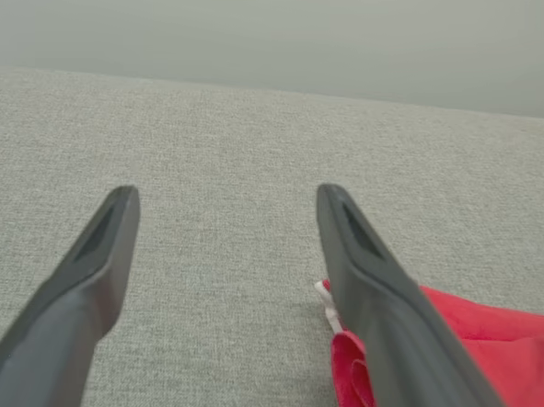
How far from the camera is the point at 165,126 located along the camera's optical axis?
1.150 ft

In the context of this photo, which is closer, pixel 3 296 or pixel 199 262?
pixel 3 296

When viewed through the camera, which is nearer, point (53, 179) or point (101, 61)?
point (53, 179)

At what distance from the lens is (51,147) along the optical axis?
30.3 cm

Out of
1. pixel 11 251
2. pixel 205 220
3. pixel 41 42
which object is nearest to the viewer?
pixel 11 251

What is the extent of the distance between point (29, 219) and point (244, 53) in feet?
1.61

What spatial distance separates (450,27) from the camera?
0.66 metres

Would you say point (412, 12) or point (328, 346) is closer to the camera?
point (328, 346)

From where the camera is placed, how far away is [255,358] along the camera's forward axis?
0.21 meters

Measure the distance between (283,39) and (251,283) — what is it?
1.648 ft

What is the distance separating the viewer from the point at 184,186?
29.6cm

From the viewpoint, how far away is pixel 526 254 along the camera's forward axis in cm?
30.7

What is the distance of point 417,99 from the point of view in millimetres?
729

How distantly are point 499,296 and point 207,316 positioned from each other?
16.6 centimetres

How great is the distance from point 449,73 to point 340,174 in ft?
1.51

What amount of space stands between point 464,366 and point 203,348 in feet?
0.53

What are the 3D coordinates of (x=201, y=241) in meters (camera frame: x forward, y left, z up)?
(0.261, 0.041, -0.022)

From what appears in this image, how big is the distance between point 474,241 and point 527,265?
0.106 feet

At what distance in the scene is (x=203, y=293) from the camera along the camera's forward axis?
0.23 m

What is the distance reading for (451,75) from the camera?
2.315 feet

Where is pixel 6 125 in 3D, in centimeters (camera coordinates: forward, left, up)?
(31.7, 20.3, 6.0)

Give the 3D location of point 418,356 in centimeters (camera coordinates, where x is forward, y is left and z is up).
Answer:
(7.1, -2.1, -2.3)

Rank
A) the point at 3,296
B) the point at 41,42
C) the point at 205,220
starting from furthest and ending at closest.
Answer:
the point at 41,42
the point at 205,220
the point at 3,296
